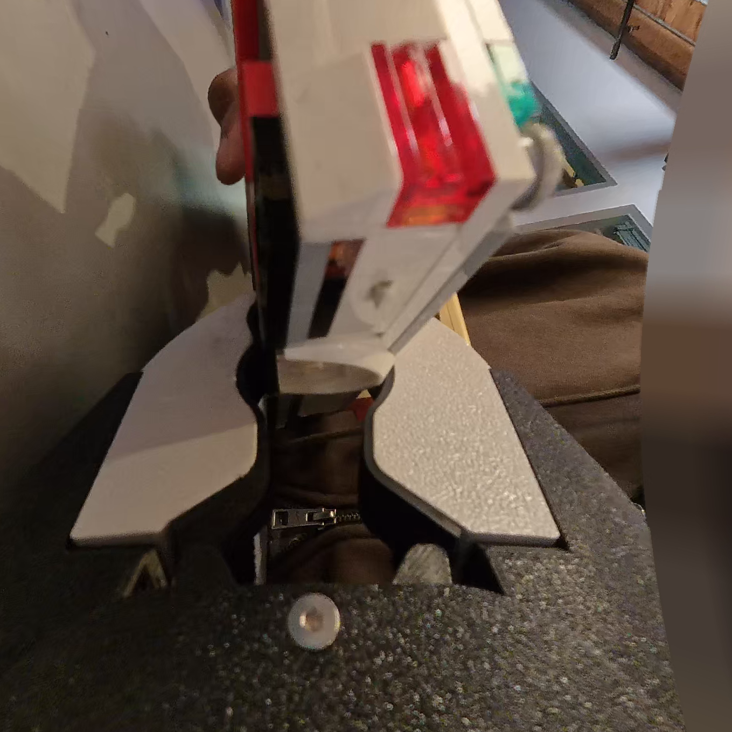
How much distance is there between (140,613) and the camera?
5.1 cm

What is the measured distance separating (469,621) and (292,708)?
2.1 cm

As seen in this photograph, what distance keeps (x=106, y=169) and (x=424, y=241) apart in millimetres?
128

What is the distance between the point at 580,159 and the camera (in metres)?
2.78

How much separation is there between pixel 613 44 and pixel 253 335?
13.897ft

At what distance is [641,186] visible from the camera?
2.57 meters

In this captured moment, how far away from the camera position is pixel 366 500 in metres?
0.08

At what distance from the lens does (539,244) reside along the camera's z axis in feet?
1.15

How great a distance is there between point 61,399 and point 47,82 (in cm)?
8.4

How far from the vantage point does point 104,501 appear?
2.56 inches

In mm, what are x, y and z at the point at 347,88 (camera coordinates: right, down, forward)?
(-2, -25, 37)

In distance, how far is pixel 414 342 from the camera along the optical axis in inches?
4.10

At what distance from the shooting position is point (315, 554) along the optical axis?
0.23 meters

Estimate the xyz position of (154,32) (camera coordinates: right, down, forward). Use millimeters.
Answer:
(-95, -152, 173)

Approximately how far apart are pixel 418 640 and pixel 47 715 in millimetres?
38

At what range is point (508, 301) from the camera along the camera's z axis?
313 millimetres

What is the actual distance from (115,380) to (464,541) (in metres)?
0.10

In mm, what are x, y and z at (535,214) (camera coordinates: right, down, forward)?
(951, -888, 2538)
